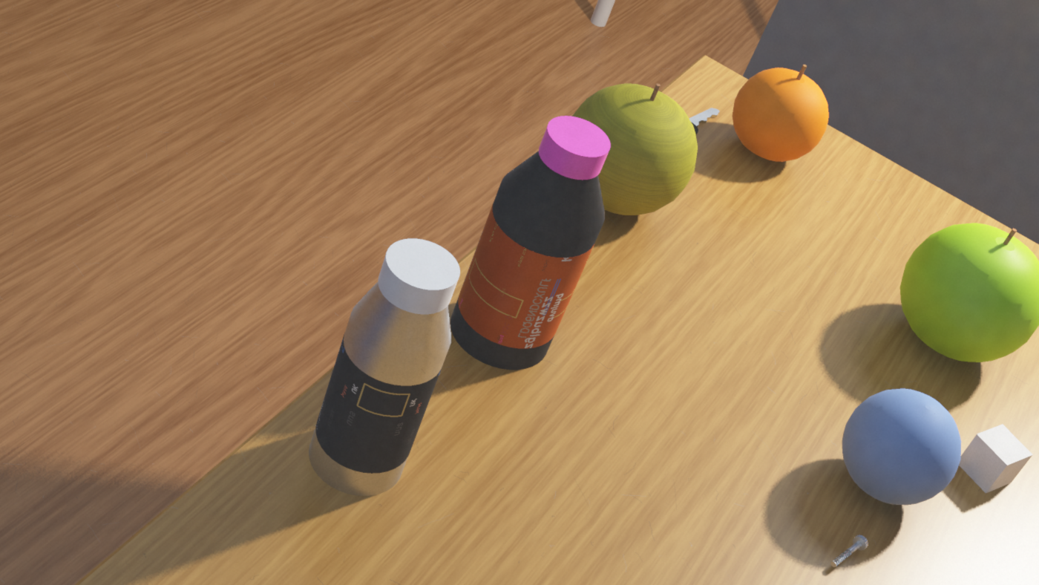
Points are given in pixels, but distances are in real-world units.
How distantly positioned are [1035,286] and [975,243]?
1.56 inches

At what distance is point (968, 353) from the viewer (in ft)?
2.664

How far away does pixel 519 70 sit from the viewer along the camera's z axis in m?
2.394

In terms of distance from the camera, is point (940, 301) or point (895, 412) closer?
point (895, 412)

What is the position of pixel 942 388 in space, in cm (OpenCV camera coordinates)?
(23.5, 5.3, 81.8)

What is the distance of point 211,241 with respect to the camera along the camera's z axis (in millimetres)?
1859

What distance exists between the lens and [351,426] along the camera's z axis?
0.608 metres

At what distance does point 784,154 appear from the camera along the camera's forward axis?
3.023 feet

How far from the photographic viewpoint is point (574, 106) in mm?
2362

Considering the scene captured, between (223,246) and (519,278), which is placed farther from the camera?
(223,246)

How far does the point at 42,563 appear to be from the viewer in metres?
1.436

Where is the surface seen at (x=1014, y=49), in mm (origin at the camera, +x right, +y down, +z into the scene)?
(384, -189, 1144)

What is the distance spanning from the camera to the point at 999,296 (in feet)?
2.599

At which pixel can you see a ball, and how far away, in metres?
(901, 447), 0.696 metres

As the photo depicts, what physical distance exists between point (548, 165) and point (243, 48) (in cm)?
162.7

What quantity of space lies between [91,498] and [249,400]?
0.230 meters

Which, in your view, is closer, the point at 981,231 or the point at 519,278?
the point at 519,278

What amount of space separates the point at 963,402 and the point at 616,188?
22.5 cm
